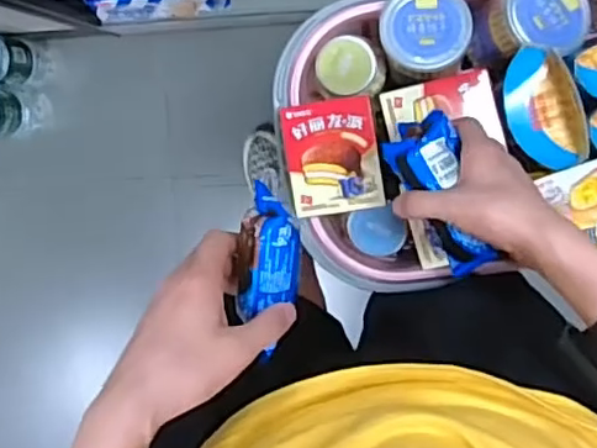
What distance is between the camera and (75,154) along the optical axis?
64.17 inches

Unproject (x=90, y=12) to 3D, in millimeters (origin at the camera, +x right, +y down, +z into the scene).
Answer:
(-392, -397, 1292)

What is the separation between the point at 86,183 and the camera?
167.0 centimetres

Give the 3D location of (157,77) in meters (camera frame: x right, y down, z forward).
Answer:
(-0.318, -0.331, 1.568)

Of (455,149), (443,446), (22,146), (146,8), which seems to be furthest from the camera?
(22,146)

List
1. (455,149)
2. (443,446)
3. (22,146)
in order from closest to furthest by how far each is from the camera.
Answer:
(443,446), (455,149), (22,146)

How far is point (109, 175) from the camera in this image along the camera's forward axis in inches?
66.21

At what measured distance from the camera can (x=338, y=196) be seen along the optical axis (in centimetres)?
68.8

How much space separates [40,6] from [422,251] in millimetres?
888

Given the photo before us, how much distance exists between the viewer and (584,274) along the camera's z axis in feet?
1.613

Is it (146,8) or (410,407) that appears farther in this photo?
(146,8)

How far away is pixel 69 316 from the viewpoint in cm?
174.4

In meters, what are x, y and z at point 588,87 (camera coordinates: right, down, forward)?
(0.279, -0.133, 0.685)

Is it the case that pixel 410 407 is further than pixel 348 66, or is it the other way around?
pixel 348 66

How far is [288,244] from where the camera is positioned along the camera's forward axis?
51.8cm

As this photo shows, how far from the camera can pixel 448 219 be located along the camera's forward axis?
1.792ft

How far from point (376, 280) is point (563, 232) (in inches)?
11.14

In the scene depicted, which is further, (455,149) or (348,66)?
(348,66)

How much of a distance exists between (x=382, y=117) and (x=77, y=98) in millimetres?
1044

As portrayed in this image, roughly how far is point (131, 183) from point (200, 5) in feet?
1.870

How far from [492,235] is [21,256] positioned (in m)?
1.381

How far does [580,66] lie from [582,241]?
0.260 m

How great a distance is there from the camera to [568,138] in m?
0.668
